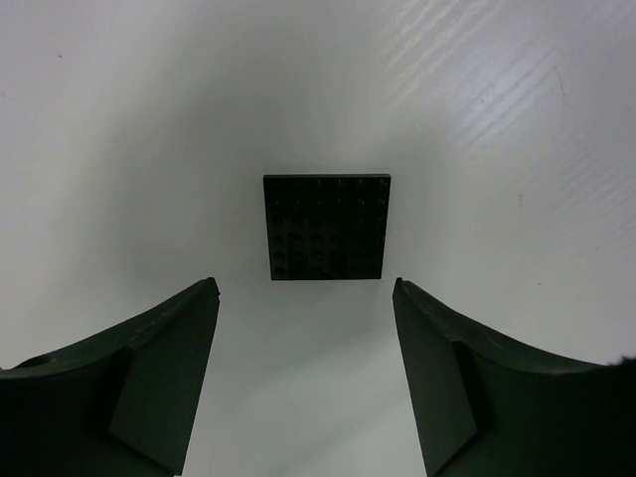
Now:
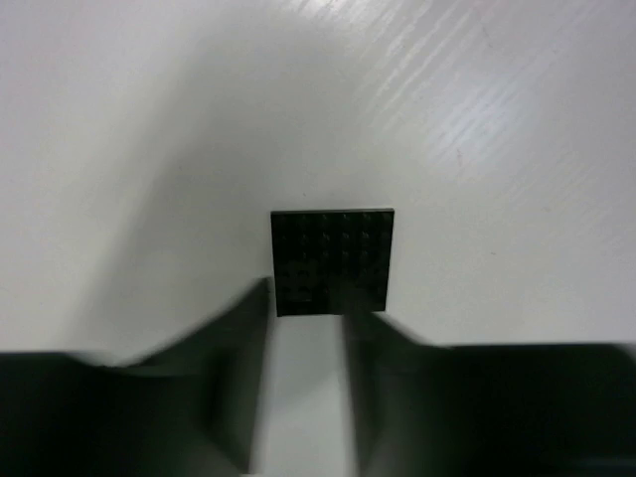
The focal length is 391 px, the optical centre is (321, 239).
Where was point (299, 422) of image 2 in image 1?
[339, 413]
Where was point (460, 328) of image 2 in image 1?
hidden
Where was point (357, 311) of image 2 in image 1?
on the gripper
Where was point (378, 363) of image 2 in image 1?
on the gripper
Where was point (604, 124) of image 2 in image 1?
out of view
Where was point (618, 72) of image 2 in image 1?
out of view
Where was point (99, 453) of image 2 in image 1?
on the gripper
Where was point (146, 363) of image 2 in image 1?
on the gripper
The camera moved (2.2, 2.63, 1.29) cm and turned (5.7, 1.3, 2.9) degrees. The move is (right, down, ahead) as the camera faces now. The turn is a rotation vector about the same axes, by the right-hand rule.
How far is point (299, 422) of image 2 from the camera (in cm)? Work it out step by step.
In image 1: (339, 413)
Lens distortion: small
Without the rotation = (339, 413) rotated by (-5.7, -1.3, -2.9) degrees = (341, 461)
Disparity in x = 341 − 299 = 42 px
Pixels from centre = 341 − 321 = 20 px
Depth = (focal length × move right − pixels from centre × move ahead) ÷ disparity = (391 × 2.2 − 20 × 1.29) ÷ 42 = (860.2 − 25.8) ÷ 42 = 834.4 ÷ 42 = 19.9 cm
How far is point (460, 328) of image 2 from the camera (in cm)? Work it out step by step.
In image 1: hidden, so can't triangulate
Estimated depth ≈ 17.7 cm
